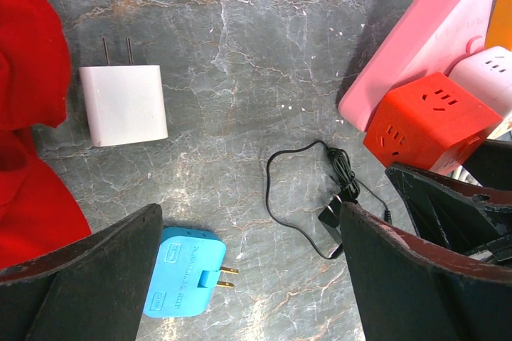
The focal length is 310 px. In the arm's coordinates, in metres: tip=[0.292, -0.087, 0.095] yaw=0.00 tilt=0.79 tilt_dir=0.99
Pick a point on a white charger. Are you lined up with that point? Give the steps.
White charger: at (121, 88)
Where the gripper would land if lowered straight down: (192, 171)
Error right in the image ≈ -0.045 m
Error up in the image ≈ 0.058 m
Image right, in the arm's axes = (cos(yaw), sin(yaw)) = (cos(0.00), sin(0.00)) = (1.000, 0.000)
Image up, in the arm's axes = (-sin(yaw), cos(yaw)) = (0.000, 1.000)
Move = error right * image right + error up * image up = -0.045 * (1.000, 0.000) + 0.058 * (0.000, 1.000) = (-0.045, 0.058) m
Target = tip + move = (0.292, -0.087) + (-0.045, 0.058) = (0.247, -0.029) m
Length of the move = sqrt((-0.045)^2 + 0.058^2) = 0.073 m
Lined up (within 0.02 m)? 0.073 >= 0.02, so no
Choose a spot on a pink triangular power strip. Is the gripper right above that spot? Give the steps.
Pink triangular power strip: at (436, 35)
Where the gripper would land if lowered straight down: (192, 171)
Error right in the image ≈ 0.168 m
Error up in the image ≈ 0.095 m
Image right, in the arm's axes = (cos(yaw), sin(yaw)) = (cos(0.00), sin(0.00)) = (1.000, 0.000)
Image up, in the arm's axes = (-sin(yaw), cos(yaw)) = (0.000, 1.000)
Move = error right * image right + error up * image up = 0.168 * (1.000, 0.000) + 0.095 * (0.000, 1.000) = (0.168, 0.095) m
Target = tip + move = (0.292, -0.087) + (0.168, 0.095) = (0.460, 0.008) m
Length of the move = sqrt(0.168^2 + 0.095^2) = 0.193 m
Lined up (within 0.02 m)? 0.193 >= 0.02, so no
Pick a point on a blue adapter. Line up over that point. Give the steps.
Blue adapter: at (189, 269)
Where the gripper would land if lowered straight down: (192, 171)
Error right in the image ≈ -0.011 m
Error up in the image ≈ -0.070 m
Image right, in the arm's axes = (cos(yaw), sin(yaw)) = (cos(0.00), sin(0.00)) = (1.000, 0.000)
Image up, in the arm's axes = (-sin(yaw), cos(yaw)) = (0.000, 1.000)
Move = error right * image right + error up * image up = -0.011 * (1.000, 0.000) + (-0.070) * (0.000, 1.000) = (-0.011, -0.070) m
Target = tip + move = (0.292, -0.087) + (-0.011, -0.070) = (0.281, -0.157) m
Length of the move = sqrt((-0.011)^2 + (-0.070)^2) = 0.071 m
Lined up to begin with (within 0.02 m)? 0.071 >= 0.02, so no
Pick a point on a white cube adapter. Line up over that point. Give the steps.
White cube adapter: at (503, 79)
Where the gripper would land if lowered straight down: (192, 171)
Error right in the image ≈ 0.216 m
Error up in the image ≈ 0.063 m
Image right, in the arm's axes = (cos(yaw), sin(yaw)) = (cos(0.00), sin(0.00)) = (1.000, 0.000)
Image up, in the arm's axes = (-sin(yaw), cos(yaw)) = (0.000, 1.000)
Move = error right * image right + error up * image up = 0.216 * (1.000, 0.000) + 0.063 * (0.000, 1.000) = (0.216, 0.063) m
Target = tip + move = (0.292, -0.087) + (0.216, 0.063) = (0.508, -0.024) m
Length of the move = sqrt(0.216^2 + 0.063^2) = 0.225 m
Lined up to begin with (within 0.02 m)? 0.225 >= 0.02, so no
